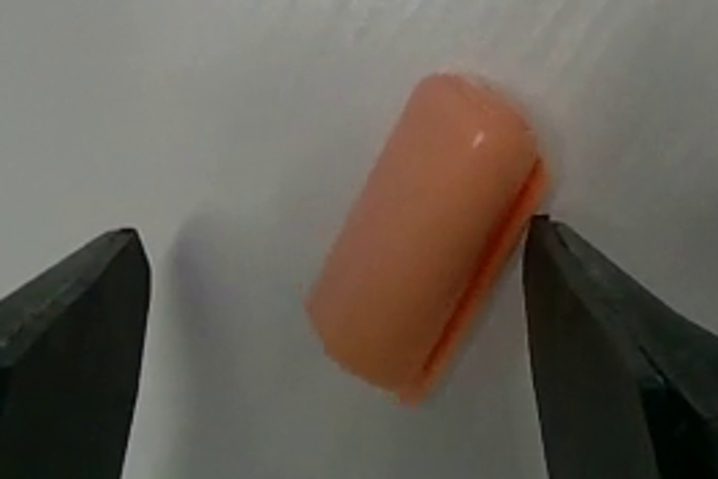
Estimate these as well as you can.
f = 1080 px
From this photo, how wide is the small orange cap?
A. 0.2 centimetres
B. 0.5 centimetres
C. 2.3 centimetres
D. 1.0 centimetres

C. 2.3 centimetres

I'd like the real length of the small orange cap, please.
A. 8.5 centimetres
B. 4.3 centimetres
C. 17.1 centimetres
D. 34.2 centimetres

B. 4.3 centimetres

